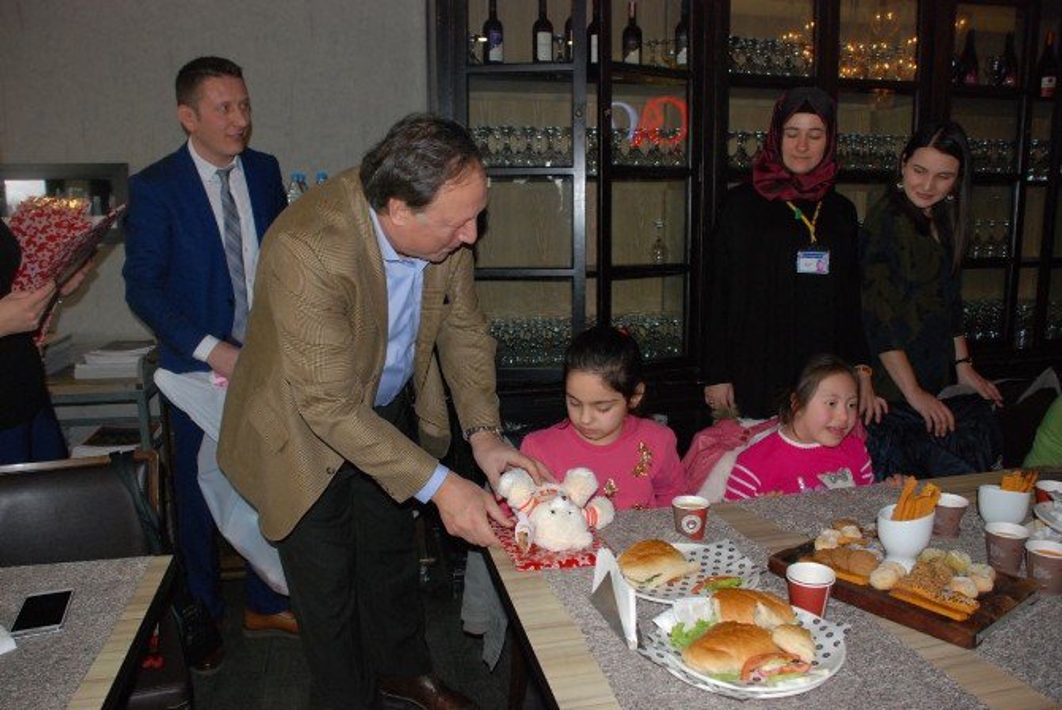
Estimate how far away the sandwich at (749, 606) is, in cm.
115.6
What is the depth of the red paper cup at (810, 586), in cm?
120.6
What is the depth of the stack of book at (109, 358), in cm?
301.6
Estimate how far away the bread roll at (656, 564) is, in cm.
132.1
